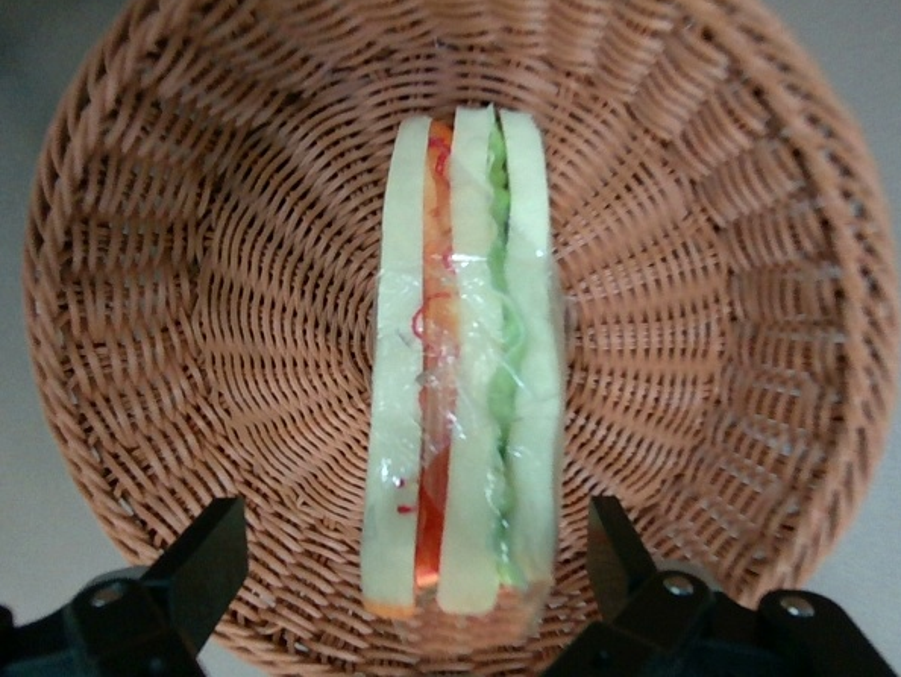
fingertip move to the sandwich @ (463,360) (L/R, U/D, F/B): 1cm right / 4cm up / 1cm back
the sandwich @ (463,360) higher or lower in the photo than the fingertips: higher
